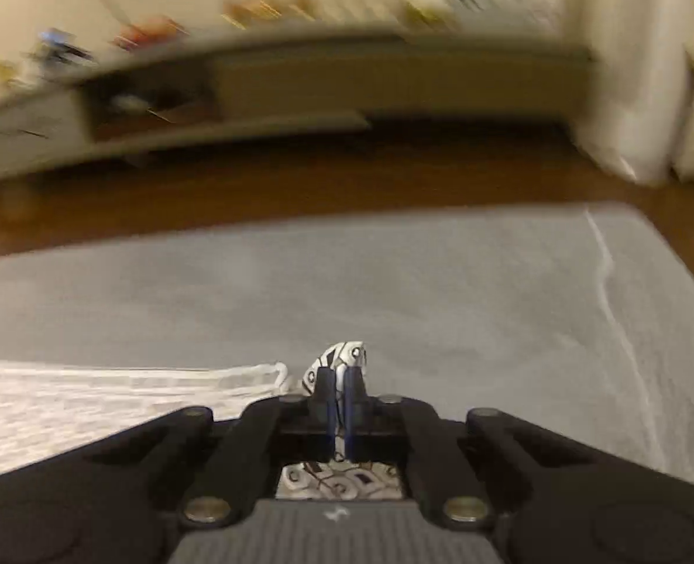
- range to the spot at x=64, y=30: 1.342 meters
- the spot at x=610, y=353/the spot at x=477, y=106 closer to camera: the spot at x=610, y=353
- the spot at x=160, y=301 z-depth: 0.322 meters
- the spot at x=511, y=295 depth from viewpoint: 0.299 meters
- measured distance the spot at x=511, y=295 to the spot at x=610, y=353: 0.084 meters
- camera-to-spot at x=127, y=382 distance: 0.259 meters
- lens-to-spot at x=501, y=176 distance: 1.384 meters
